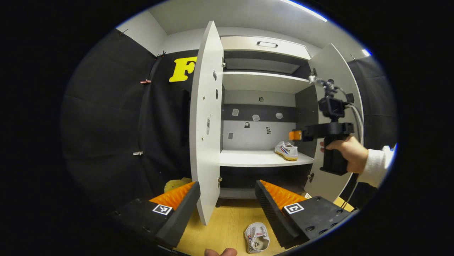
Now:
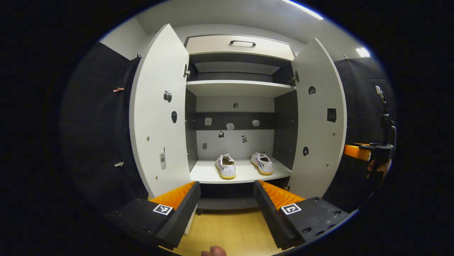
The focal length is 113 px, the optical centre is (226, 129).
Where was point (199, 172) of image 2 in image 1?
[225, 160]
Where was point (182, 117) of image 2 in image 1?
[219, 99]
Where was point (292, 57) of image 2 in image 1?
[309, 57]
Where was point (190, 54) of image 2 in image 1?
[224, 50]
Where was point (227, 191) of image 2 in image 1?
[250, 181]
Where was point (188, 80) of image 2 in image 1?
[223, 71]
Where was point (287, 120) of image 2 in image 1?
[307, 111]
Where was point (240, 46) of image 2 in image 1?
[265, 46]
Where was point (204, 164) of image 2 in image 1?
[230, 153]
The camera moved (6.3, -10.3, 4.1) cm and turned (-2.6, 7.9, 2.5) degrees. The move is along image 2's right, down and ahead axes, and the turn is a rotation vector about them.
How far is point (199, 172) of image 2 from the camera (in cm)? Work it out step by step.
In image 1: (225, 160)
Lens distortion: too large to triangulate
Depth by eye ≈ 51.3 cm
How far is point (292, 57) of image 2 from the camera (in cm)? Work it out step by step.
In image 1: (309, 57)
Lens distortion: too large to triangulate
Depth by eye ≈ 39.4 cm
